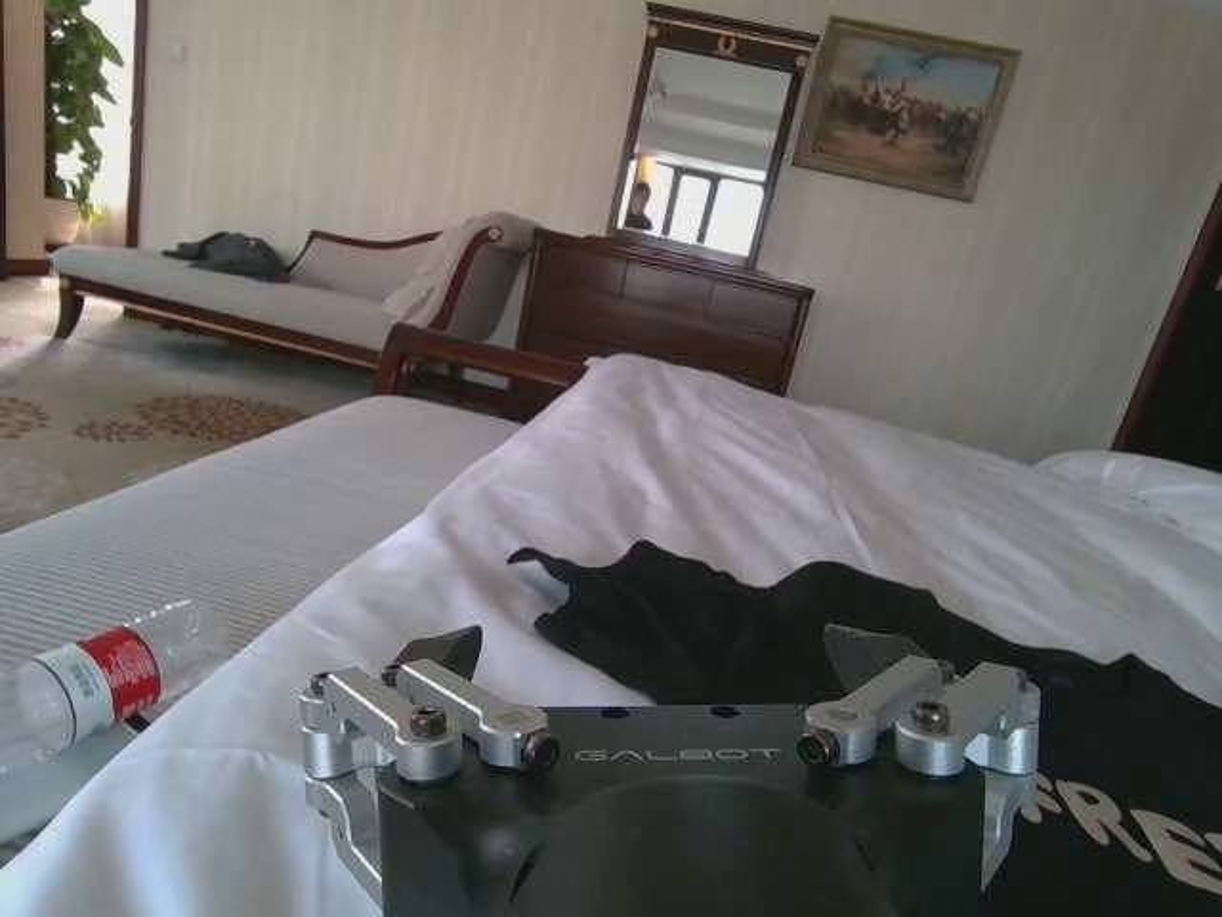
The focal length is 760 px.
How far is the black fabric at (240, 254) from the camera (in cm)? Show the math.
Physical size ~ 46.3 cm
Endpoints: (180, 243), (283, 263)
Size in pixels = sqrt((283 - 180)**2 + (263 - 243)**2) = 105 px
Depth = focal length * physical size / size in pixels = 760 * 46.3 / 105 = 335.1 cm
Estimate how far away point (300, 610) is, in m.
0.408
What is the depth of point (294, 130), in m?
3.570
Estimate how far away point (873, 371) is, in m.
3.538
